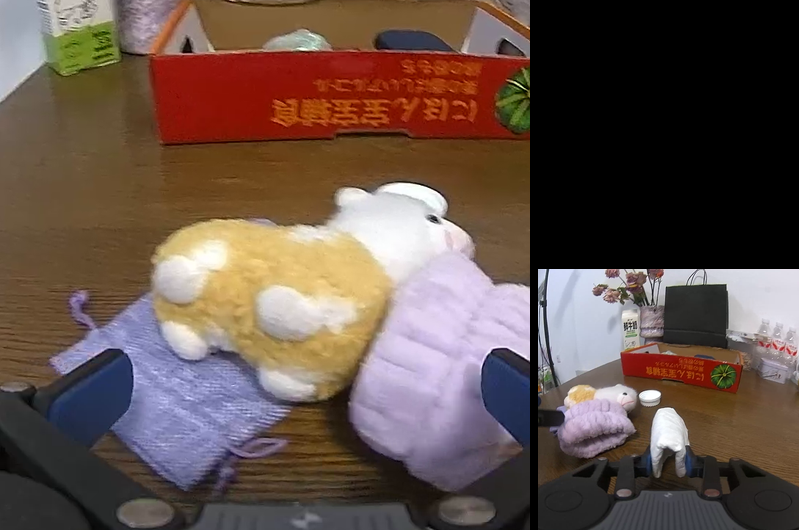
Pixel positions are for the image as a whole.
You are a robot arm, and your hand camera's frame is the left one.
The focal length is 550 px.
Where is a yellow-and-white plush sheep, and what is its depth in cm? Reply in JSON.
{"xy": [302, 280], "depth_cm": 18.5}
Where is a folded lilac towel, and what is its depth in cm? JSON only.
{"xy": [449, 376], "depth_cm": 15.8}
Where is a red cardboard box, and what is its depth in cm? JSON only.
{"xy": [362, 100], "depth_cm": 39.4}
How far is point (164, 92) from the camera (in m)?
0.378
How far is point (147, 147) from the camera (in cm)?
40.6
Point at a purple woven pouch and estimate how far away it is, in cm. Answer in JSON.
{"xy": [179, 389], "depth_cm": 20.8}
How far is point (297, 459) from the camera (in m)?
0.189
